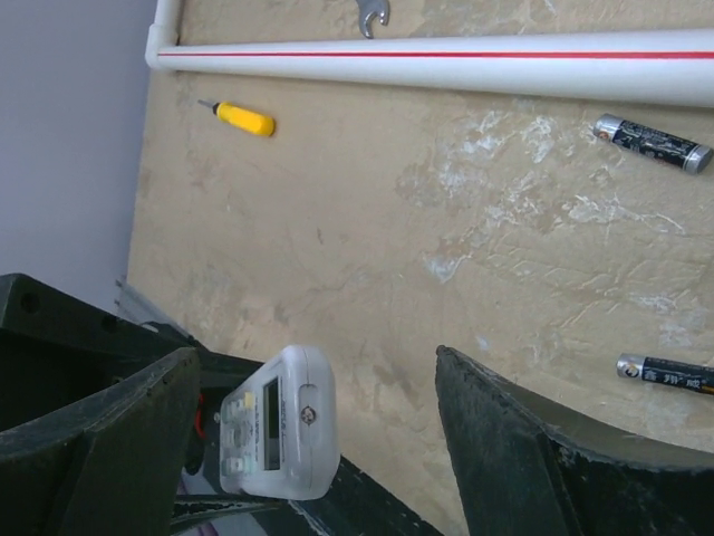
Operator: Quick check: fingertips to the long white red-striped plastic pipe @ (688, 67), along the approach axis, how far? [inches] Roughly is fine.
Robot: 3
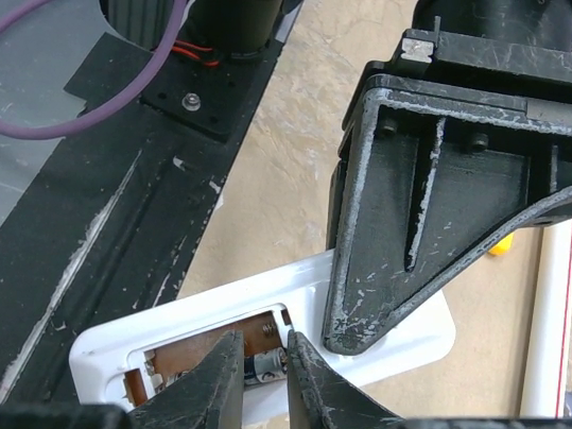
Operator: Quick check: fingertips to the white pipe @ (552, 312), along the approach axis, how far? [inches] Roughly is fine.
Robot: 5
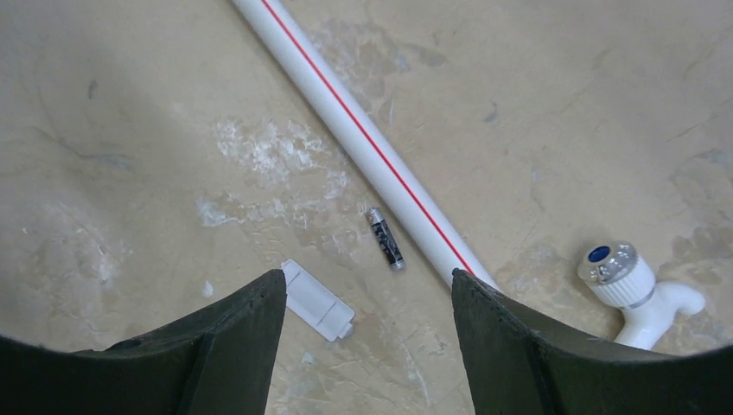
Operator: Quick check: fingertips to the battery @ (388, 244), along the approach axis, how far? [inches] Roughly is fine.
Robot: 3
